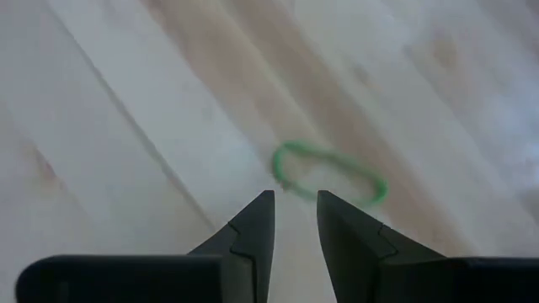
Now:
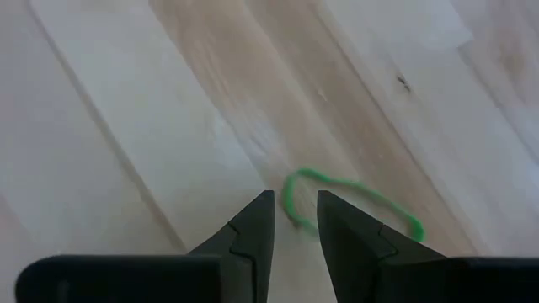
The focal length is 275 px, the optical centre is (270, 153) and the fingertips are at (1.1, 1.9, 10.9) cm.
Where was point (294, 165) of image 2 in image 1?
[280, 139]
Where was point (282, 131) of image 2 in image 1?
[267, 114]
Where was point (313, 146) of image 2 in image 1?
[293, 125]
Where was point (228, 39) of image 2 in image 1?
[217, 42]
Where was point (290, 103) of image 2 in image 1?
[272, 92]
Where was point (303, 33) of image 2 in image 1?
[278, 37]
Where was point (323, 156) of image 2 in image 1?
[302, 132]
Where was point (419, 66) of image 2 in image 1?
[374, 63]
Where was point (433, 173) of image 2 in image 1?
[391, 142]
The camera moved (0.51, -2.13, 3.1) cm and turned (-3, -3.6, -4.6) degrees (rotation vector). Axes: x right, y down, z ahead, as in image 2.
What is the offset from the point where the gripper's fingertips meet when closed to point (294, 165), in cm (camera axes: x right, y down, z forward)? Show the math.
Same point in image 1: (280, 139)
Lens distortion: small
Without the rotation = (280, 139) rotated by (3, 3.6, 4.6) degrees = (299, 126)
Shift in y = 126 - 165 = -39 px
Pixels from centre = 126 - 153 = -27 px
Depth = (focal length × move down - pixels from centre × move ahead) / shift = (275 × (-2.13) - (-27) × 3.1) / (-39) = (-585.75 - (-83.7)) / (-39) = -502.05 / (-39) = 12.9 cm
Right of the camera = (x - centre x) × depth / focal length = (294 - 270) × 12.9 / 275 = 1.1 cm
Down from the camera = (y - centre y) × depth / focal length = (165 - 153) × 12.9 / 275 = 0.6 cm
Offset = (right, down, depth) - fingertips = (1.1, 0.6, 12.9) - (1.1, 1.9, 10.9) = (0.0, -1.3, 2.0) cm
Between the fingers? no
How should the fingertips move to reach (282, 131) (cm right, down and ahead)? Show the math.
Same point in image 1: (267, 114)
Lens distortion: small
Without the rotation = (267, 114) rotated by (3, 3.6, 4.6) degrees = (288, 100)
Shift in y = 100 - 131 = -31 px
Pixels from centre = 100 - 153 = -53 px
Depth = (focal length × move down - pixels from centre × move ahead) / shift = (275 × (-2.13) - (-53) × 3.1) / (-31) = (-585.75 - (-164.3)) / (-31) = -421.45 / (-31) = 13.6 cm
Right of the camera = (x - centre x) × depth / focal length = (282 - 270) × 13.6 / 275 = 0.6 cm
Down from the camera = (y - centre y) × depth / focal length = (131 - 153) × 13.6 / 275 = -1.1 cm
Offset = (right, down, depth) - fingertips = (0.6, -1.1, 13.6) - (1.1, 1.9, 10.9) = (-0.5, -3.0, 2.7) cm
Between the fingers? no
